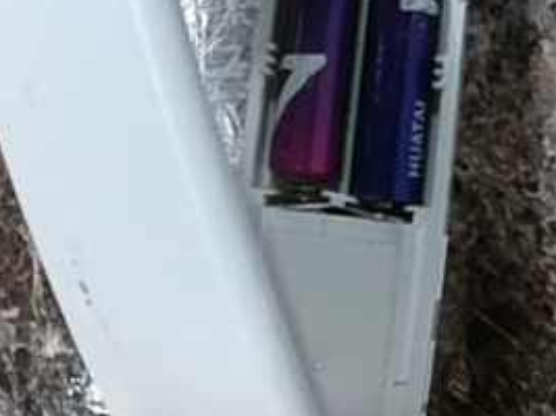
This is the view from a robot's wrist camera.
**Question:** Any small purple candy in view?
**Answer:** no

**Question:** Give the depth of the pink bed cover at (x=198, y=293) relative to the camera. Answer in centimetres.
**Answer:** not in frame

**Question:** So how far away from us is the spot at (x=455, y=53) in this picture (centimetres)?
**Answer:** ~9.1 cm

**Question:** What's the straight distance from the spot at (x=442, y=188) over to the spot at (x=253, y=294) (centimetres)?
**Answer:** ~4.1 cm

